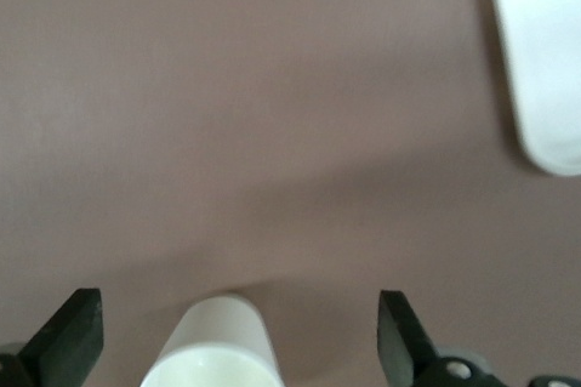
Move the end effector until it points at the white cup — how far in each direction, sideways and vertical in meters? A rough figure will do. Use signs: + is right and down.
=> [-0.02, 0.06]
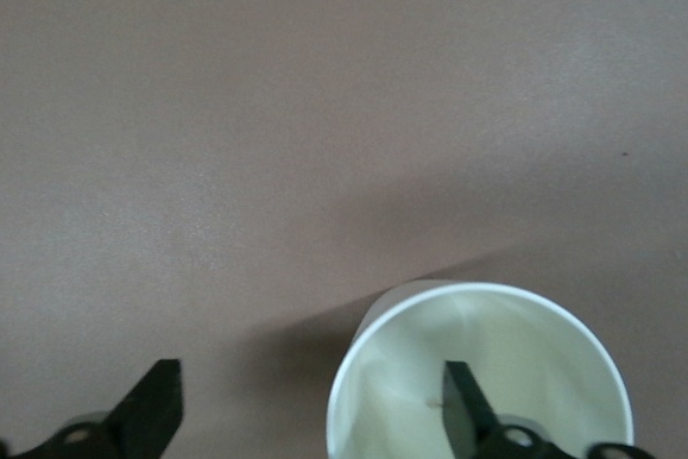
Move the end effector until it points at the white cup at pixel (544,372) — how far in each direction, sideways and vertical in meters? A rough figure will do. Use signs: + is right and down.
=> [0.08, -0.01]
